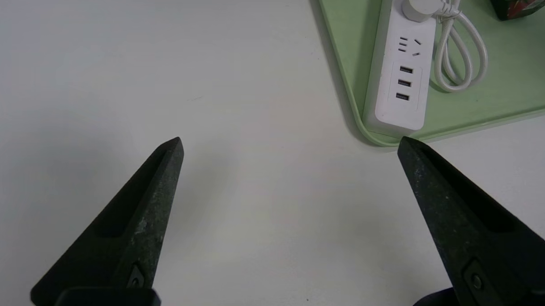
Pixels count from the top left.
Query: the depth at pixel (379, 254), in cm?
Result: Looks like 27.7 cm.
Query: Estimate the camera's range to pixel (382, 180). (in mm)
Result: It's 290 mm away.
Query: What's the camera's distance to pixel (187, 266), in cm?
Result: Estimated at 25.9 cm.
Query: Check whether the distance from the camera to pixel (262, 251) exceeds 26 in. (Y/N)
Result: N
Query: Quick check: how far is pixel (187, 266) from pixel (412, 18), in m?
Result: It comes to 0.320 m.
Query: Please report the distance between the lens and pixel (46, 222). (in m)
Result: Estimated at 0.255 m.
